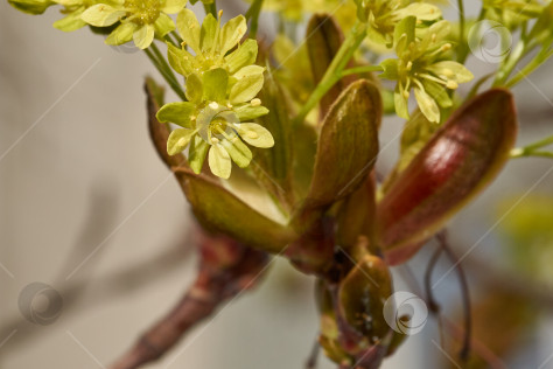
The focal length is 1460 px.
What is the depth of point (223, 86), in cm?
12.2
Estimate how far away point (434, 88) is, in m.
0.130
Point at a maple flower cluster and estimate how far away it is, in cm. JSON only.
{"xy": [369, 6], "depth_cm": 13.1}
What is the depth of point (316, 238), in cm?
13.4
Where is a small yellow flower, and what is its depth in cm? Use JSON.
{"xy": [218, 120], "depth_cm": 12.3}
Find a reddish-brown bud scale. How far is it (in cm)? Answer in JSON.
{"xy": [447, 173], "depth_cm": 13.5}
